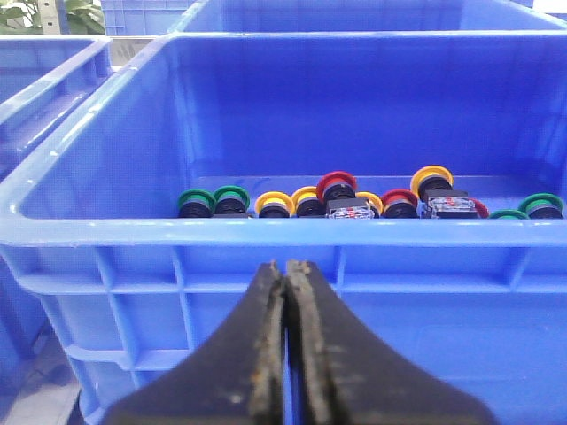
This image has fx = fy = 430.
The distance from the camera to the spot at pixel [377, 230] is 16.7 cm.
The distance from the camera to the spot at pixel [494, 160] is 49.5 cm.
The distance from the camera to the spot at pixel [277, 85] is 44.4 cm.
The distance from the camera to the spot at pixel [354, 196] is 38.5 cm.
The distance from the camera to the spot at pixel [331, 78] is 44.0 cm.
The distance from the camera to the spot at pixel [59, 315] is 19.4 cm.
